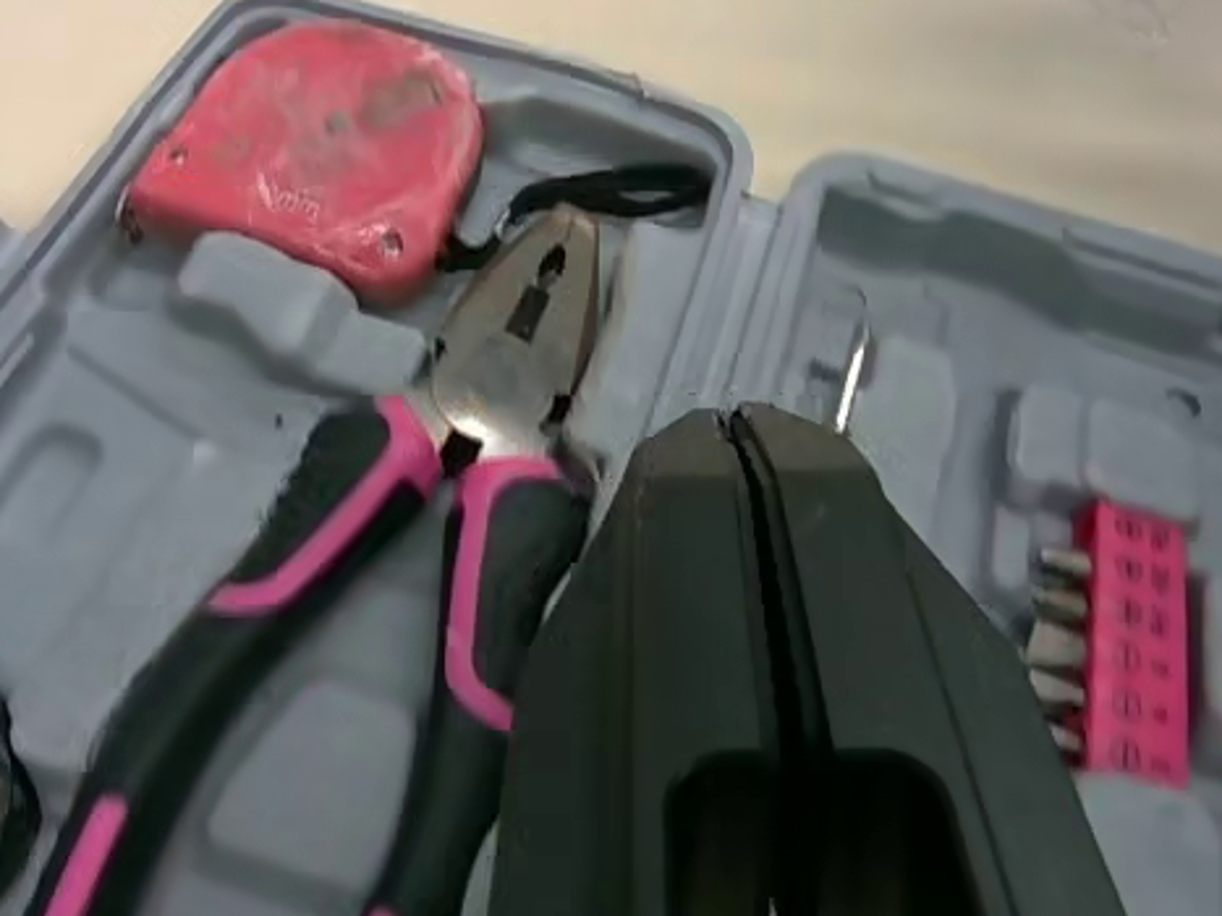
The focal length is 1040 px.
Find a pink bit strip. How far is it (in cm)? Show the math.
Location: (412, 459)
Edges: (261, 614), (422, 428)
Size in pixels = √((422 - 261)² + (614 - 428)²) = 246 px
Actual size ≈ 3.8 cm
Distance = focal length × actual size / size in pixels = 1040 × 3.8 / 246 = 16.1 cm
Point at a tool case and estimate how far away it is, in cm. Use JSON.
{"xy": [87, 399], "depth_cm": 17.8}
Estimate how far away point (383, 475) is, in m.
0.167
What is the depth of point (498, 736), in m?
0.152
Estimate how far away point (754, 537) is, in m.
0.075
